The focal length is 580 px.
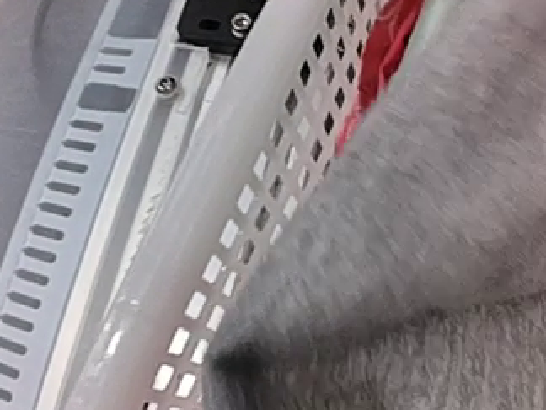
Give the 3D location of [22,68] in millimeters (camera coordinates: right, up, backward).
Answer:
(-135, 74, -284)

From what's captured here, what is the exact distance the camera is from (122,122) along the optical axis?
266mm

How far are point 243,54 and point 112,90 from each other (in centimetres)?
13.9

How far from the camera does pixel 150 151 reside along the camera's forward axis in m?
0.26

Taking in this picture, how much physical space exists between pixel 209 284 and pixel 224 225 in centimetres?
1.6

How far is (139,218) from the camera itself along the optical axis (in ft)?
0.81

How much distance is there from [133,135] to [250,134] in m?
0.13

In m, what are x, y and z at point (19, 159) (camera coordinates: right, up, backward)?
(-0.126, 0.022, -0.265)

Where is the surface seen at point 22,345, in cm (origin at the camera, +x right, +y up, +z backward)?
(-11.0, -6.3, -23.3)

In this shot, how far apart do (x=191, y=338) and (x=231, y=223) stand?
32 millimetres

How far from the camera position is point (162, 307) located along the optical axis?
0.14 meters

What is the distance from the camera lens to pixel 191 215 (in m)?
0.14

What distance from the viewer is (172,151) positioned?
258 millimetres

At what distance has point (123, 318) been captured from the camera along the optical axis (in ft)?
0.43

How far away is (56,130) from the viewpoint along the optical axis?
268 millimetres

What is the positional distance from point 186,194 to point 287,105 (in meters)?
0.04

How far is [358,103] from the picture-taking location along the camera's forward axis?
0.625 feet
